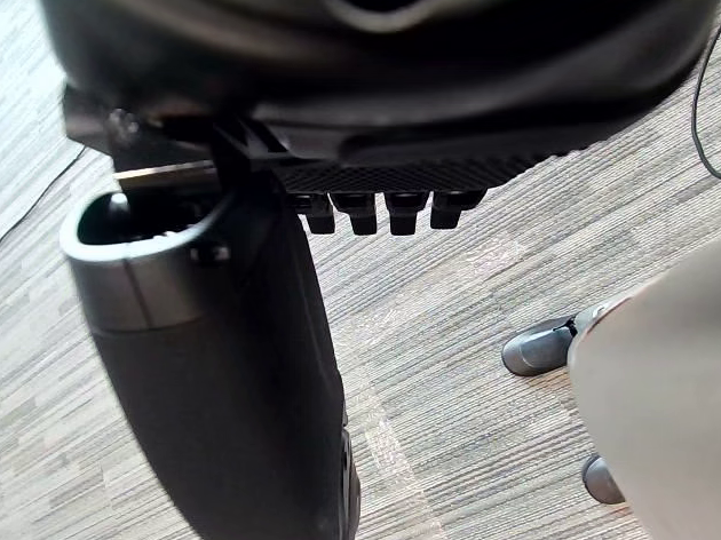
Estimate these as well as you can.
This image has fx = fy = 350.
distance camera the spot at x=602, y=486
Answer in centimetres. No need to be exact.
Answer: Approximately 46 centimetres.
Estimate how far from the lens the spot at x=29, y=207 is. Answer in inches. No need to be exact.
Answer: 41 inches or so.
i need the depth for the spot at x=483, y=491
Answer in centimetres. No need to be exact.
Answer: 52 centimetres or so.
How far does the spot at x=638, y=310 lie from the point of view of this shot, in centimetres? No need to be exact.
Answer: I'd say 17 centimetres.
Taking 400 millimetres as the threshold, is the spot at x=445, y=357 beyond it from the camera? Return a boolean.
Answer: True
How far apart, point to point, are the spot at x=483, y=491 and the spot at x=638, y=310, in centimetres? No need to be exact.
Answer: That's roughly 47 centimetres.
